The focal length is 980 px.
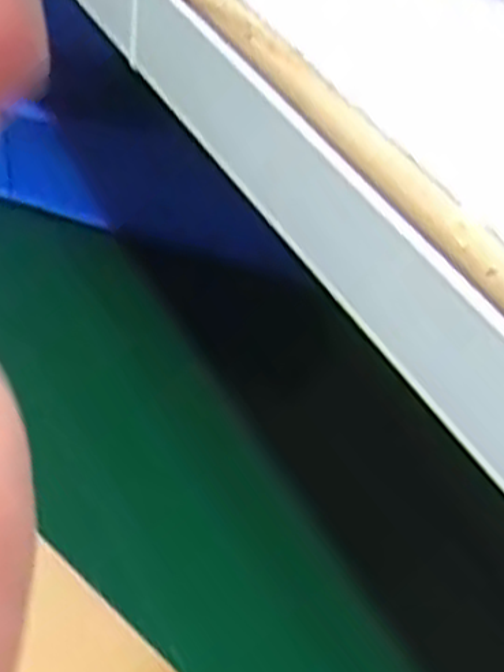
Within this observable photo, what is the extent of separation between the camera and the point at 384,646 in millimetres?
1051

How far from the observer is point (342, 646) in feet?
3.468

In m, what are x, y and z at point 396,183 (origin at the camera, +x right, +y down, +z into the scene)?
(0.039, -0.041, 0.274)

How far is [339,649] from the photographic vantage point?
1.056m

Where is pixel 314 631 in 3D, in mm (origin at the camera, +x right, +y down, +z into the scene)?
(68, 324, 1066)

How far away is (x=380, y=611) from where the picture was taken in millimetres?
1058

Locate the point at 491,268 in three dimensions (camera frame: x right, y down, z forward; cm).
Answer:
(5.7, -1.6, 24.4)

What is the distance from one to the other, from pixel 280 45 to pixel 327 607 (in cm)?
86.2

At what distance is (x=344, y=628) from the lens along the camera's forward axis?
41.83 inches

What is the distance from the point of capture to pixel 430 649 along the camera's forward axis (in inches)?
40.88

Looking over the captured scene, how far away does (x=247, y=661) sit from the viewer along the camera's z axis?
1057mm

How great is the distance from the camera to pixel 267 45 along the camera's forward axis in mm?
304

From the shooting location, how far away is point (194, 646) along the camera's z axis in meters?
1.031
